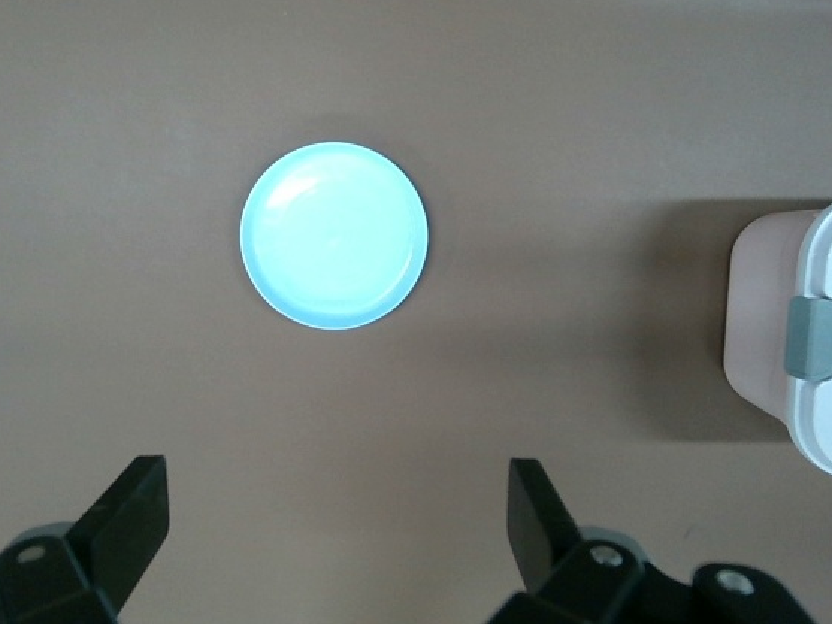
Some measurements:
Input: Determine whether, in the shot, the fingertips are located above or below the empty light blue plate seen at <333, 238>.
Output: below
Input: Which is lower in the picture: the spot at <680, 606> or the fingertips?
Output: the spot at <680, 606>
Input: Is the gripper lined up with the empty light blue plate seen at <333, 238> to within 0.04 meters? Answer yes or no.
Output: no
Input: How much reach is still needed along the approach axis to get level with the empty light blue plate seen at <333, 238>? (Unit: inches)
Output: 16.8 inches
